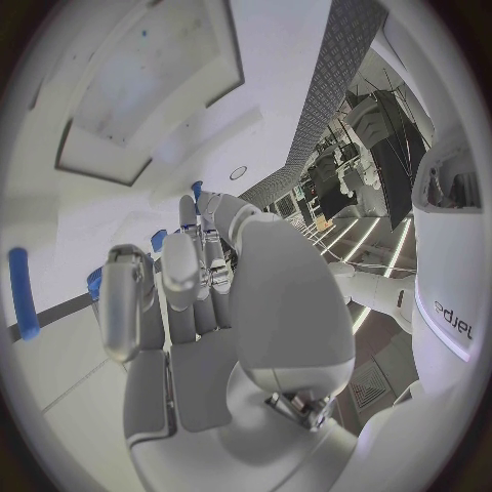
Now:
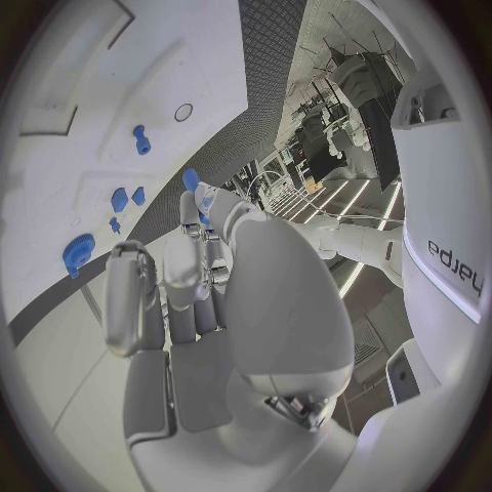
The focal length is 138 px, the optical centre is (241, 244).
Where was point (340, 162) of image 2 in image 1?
[351, 200]
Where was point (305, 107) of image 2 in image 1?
[319, 146]
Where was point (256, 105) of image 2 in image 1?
[292, 159]
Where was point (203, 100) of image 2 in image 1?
[256, 163]
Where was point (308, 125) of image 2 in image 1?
[321, 165]
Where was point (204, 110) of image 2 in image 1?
[254, 170]
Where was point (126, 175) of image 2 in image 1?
[172, 220]
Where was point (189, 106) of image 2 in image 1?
[244, 168]
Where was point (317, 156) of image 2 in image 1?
[328, 194]
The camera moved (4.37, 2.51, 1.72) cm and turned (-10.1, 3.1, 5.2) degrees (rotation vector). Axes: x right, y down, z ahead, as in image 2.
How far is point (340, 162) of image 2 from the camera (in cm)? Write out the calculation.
Same point in image 1: (351, 200)
Lens distortion: too large to triangulate
Depth by eye ≈ 260.0 cm
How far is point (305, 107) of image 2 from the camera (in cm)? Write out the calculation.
Same point in image 1: (319, 146)
Lens distortion: too large to triangulate
Depth by eye ≈ 160.2 cm
